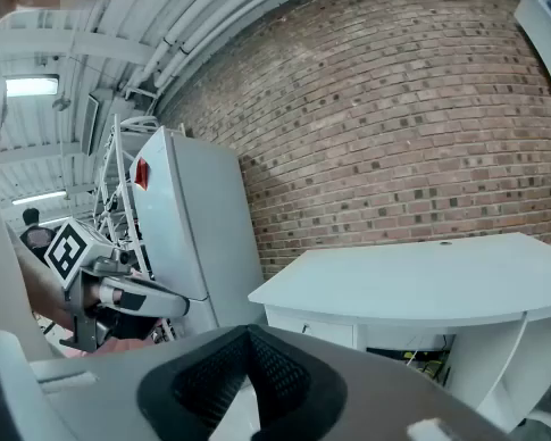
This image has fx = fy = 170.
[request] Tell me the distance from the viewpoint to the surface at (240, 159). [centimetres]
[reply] roughly 122.0 centimetres
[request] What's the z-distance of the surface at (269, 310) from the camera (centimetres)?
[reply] roughly 57.3 centimetres
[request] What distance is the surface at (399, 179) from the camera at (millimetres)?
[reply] roughly 770 millimetres
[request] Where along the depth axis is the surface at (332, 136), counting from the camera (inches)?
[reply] roughly 35.5 inches
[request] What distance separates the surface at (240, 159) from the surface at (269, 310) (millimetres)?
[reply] roughly 1037 millimetres
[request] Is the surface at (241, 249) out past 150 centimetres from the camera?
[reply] no
